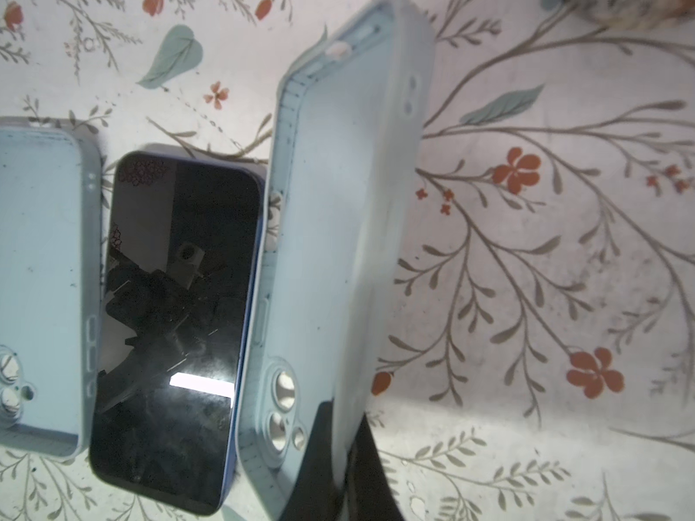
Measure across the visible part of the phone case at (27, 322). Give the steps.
Real span ≈ 15.4 cm
Edges: (27, 127), (27, 450)
Span in pixels = 450 − 127 = 323 px
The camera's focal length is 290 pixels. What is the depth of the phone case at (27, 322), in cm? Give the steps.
Distance = focal length × real span / span in pixels = 290 × 15.4 / 323 = 13.8 cm
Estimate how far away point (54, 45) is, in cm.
14.0
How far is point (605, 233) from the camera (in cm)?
10.6
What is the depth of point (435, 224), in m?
0.116
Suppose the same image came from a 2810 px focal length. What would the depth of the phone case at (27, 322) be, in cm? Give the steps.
Distance = focal length × real span / span in pixels = 2810 × 15.4 / 323 = 134.0 cm
